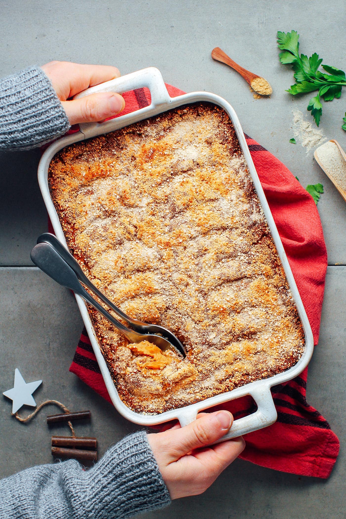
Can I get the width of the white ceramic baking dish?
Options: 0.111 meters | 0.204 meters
0.204 meters
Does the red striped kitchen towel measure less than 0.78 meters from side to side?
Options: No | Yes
Yes
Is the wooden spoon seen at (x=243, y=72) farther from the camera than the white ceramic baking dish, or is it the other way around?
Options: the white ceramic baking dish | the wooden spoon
the wooden spoon
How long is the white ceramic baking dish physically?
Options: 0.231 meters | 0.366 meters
0.366 meters
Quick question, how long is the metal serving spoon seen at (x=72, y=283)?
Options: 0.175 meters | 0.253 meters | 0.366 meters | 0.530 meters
0.175 meters
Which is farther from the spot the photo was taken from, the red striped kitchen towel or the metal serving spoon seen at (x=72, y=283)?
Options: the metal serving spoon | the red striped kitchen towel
the red striped kitchen towel
